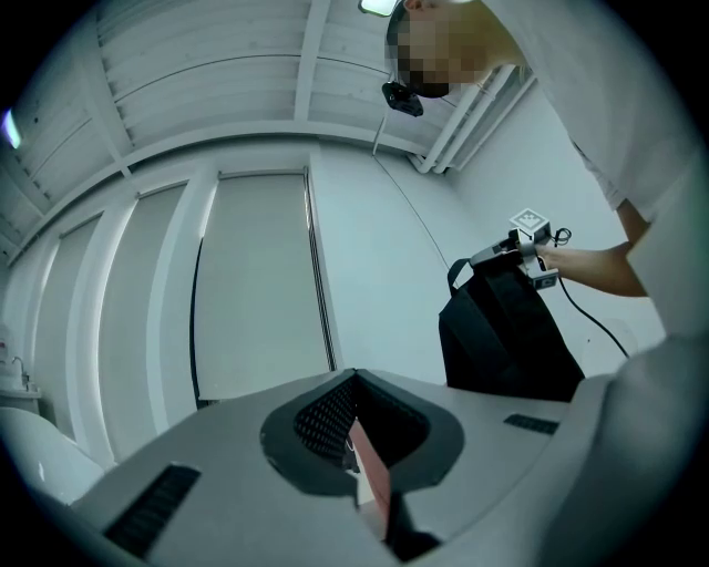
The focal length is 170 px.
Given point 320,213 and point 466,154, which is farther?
point 466,154

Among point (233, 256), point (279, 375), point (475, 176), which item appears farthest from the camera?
point (475, 176)

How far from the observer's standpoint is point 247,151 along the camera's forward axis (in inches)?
37.26

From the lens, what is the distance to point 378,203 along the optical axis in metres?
1.049

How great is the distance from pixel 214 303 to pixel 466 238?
5.938ft

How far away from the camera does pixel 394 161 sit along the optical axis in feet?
4.587

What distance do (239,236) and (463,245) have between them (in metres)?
1.584

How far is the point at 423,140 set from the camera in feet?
4.345

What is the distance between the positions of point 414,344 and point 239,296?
36.44 inches

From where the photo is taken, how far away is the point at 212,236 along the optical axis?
33.93 inches

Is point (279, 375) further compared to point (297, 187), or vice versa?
point (297, 187)

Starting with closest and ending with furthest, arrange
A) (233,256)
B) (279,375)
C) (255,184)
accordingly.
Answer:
(279,375), (233,256), (255,184)

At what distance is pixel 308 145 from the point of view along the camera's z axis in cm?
111.8

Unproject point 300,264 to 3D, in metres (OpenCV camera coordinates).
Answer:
(-0.305, -0.117, 0.955)

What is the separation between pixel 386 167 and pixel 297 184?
2.536 ft

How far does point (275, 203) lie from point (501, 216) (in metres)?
1.860

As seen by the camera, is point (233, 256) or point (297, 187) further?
point (297, 187)

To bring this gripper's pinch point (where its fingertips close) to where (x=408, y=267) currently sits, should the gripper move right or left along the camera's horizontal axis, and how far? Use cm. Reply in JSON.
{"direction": "right", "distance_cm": 29.9}

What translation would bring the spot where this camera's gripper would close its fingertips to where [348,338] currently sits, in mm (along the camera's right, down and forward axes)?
(-25, 165, 545)

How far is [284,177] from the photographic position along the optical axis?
3.859ft

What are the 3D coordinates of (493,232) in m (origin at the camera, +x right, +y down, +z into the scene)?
(1.272, -0.471, 1.218)

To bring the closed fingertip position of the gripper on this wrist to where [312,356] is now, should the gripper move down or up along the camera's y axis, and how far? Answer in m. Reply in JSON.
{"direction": "down", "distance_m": 0.309}

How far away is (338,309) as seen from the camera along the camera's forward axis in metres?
0.692

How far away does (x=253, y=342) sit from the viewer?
0.742 metres

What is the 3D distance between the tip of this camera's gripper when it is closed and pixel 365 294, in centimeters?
65.7

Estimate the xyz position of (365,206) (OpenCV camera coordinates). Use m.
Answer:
(0.077, -0.490, 1.000)

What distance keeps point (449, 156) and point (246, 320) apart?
6.767 feet
